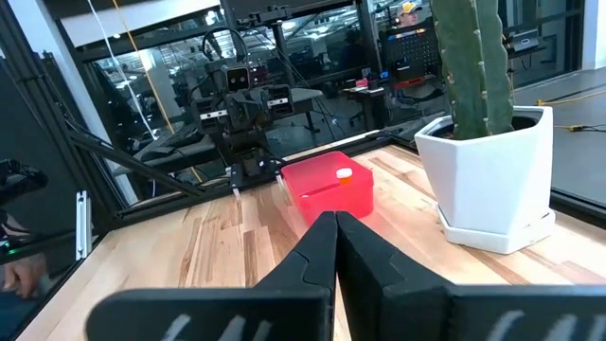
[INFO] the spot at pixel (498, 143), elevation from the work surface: 0.135 meters
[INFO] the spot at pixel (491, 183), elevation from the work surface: 0.091 meters
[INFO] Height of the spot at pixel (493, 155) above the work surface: 0.123 meters
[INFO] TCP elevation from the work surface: 0.197 meters
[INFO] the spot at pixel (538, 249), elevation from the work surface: 0.000 meters
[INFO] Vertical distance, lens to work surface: 0.254 meters
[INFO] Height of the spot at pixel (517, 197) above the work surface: 0.070 meters
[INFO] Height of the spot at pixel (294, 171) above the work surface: 0.048 meters
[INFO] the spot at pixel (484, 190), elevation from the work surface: 0.083 meters
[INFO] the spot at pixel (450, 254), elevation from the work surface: 0.000 meters
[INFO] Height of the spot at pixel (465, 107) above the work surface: 0.164 meters
